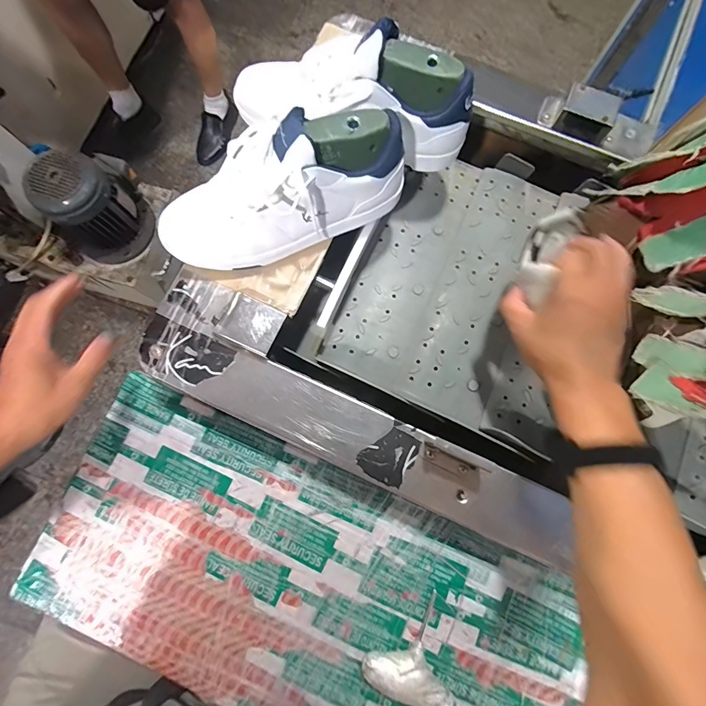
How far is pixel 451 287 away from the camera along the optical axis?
0.528 m

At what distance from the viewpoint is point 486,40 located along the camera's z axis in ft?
4.772

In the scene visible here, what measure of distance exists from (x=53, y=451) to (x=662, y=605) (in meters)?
1.542

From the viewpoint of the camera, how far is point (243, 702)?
449 millimetres

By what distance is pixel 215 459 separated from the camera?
1.665 feet

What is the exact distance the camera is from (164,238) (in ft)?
1.443

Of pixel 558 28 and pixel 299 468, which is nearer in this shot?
pixel 299 468

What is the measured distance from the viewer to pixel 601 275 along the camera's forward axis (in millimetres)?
345

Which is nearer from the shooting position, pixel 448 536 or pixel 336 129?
pixel 336 129

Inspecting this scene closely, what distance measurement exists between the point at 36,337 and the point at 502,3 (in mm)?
1927

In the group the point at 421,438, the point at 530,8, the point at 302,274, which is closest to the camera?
the point at 421,438

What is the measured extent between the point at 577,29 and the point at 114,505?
6.910 ft

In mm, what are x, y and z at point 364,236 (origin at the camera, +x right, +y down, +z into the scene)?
(16, -154, 488)

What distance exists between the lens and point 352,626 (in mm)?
468

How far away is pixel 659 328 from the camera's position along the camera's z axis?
41.6cm

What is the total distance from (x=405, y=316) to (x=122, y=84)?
1337mm

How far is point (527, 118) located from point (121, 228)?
95.8cm

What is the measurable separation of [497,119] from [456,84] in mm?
198

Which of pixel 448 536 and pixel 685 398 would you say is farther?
pixel 448 536

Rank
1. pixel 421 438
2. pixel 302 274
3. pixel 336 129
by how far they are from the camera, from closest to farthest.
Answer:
pixel 336 129 → pixel 421 438 → pixel 302 274

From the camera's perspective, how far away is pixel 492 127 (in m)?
0.566

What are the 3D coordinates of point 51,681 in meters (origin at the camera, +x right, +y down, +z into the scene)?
(-0.366, 0.399, 0.448)

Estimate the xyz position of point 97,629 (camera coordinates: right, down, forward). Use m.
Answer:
(-0.324, 0.350, 0.468)
